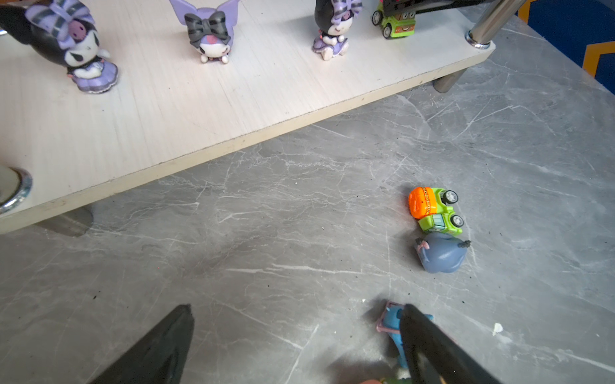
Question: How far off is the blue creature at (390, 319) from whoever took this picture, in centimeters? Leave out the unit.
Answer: 18.5

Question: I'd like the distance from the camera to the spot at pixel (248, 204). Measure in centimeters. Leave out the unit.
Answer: 22.2

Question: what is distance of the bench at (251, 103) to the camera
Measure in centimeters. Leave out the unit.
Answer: 18.9

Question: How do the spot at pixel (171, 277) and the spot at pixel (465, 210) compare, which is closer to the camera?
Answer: spot at pixel (171, 277)

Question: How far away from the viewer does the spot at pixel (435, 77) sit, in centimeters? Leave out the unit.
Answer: 26.2

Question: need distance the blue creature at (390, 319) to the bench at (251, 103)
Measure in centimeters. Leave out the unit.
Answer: 20.1

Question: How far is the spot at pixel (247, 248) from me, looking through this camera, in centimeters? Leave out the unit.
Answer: 20.5

